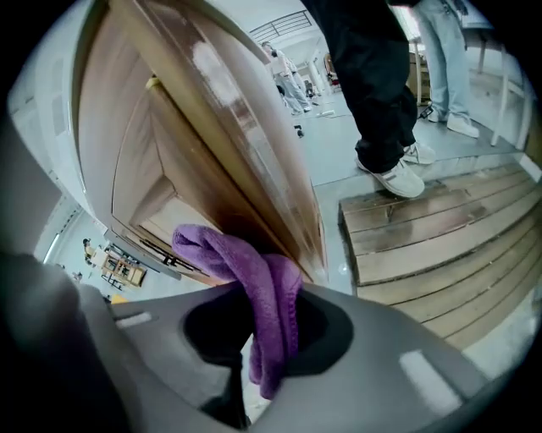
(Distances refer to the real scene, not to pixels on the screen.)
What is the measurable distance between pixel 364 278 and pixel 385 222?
9.27 inches

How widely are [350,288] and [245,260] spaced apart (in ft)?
2.031

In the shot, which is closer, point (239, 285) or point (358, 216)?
point (239, 285)

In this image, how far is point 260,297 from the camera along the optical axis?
0.082 m

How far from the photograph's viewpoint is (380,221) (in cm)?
41.0

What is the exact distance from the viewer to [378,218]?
0.421 m

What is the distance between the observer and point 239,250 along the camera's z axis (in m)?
0.084

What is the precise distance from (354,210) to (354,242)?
153 millimetres

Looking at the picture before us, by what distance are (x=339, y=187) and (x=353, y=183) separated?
6.6 centimetres

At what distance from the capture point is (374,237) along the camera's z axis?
0.389 meters

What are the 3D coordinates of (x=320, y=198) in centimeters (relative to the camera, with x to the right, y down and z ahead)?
(23.2, -8.2, 58.2)

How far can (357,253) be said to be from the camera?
1.262ft

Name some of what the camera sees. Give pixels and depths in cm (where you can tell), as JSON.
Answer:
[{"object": "cloth", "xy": [253, 274], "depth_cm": 8.3}, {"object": "platform", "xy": [440, 245]}]

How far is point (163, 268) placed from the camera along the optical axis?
88.1 cm

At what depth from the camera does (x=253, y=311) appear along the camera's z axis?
0.081 metres

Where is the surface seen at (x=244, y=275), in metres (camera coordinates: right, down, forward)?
(-0.019, 0.041, 0.082)
